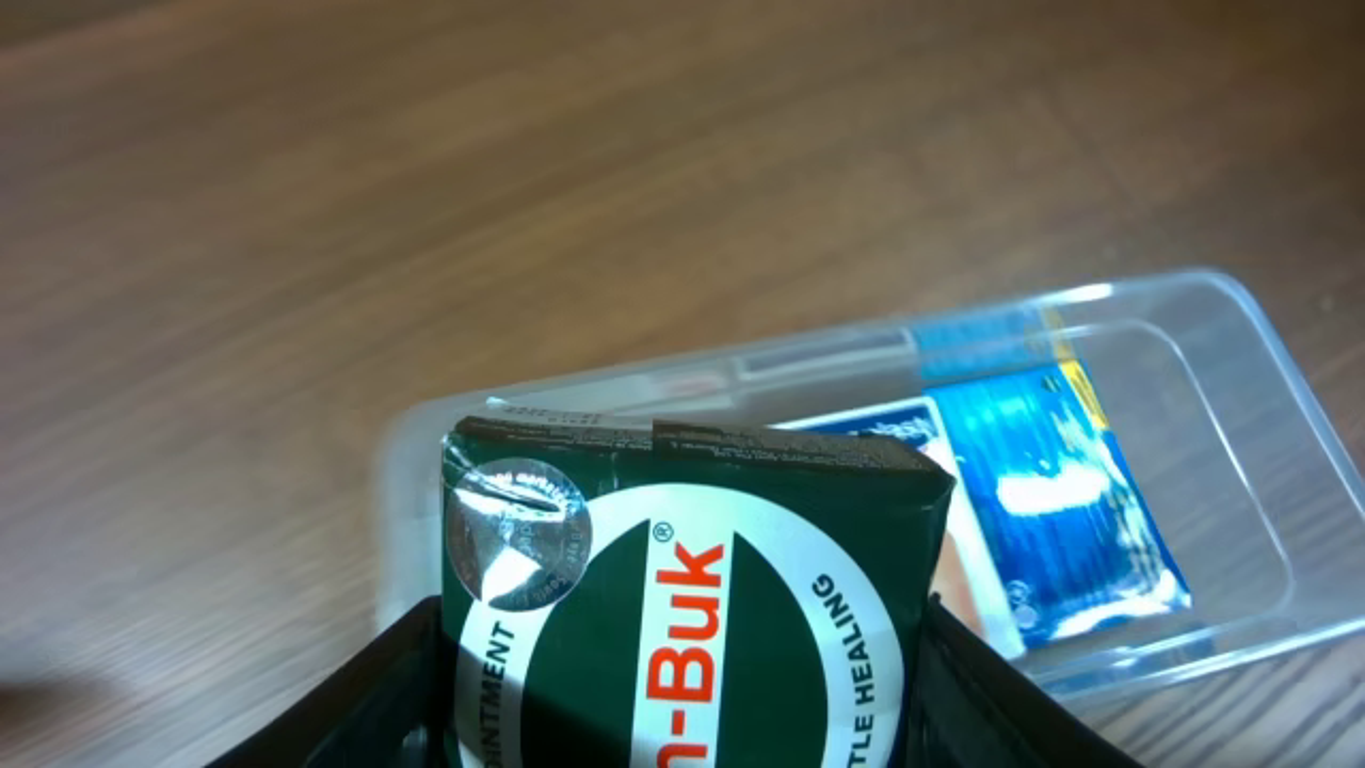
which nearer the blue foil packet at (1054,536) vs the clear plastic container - the blue foil packet
